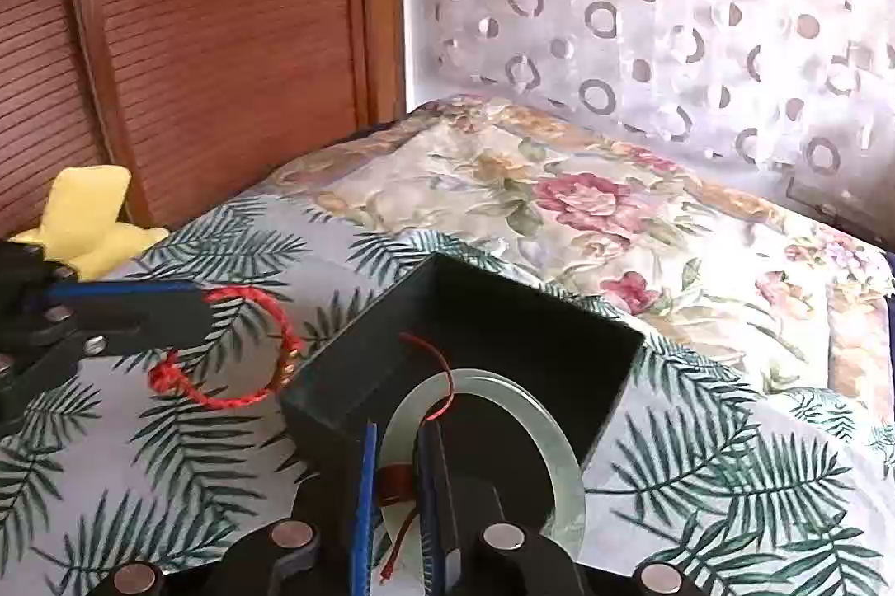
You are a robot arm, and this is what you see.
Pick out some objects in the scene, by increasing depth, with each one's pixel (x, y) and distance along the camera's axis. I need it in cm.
1. black box: [574, 360], 25.1 cm
2. floral bedspread: [772, 294], 75.6 cm

